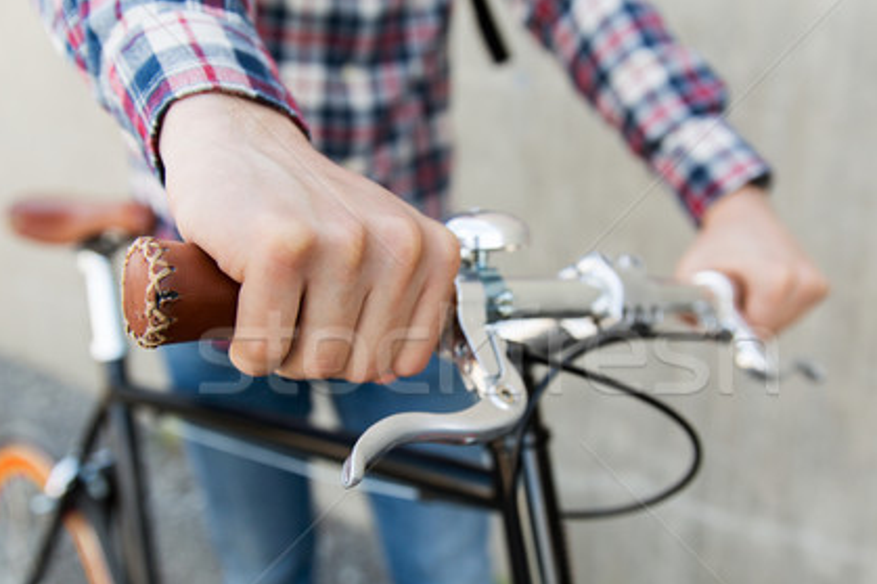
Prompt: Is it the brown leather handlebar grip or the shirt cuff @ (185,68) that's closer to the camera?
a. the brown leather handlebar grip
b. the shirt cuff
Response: a

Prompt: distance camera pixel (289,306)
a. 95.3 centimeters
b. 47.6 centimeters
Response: b

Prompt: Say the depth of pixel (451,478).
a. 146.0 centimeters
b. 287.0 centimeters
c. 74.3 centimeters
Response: c

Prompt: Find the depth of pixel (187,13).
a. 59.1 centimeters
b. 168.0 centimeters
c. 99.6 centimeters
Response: a

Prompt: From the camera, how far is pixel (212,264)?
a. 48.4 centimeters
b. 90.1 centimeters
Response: a

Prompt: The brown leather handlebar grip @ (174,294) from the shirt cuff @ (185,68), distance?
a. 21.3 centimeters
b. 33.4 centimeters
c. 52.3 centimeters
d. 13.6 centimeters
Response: d

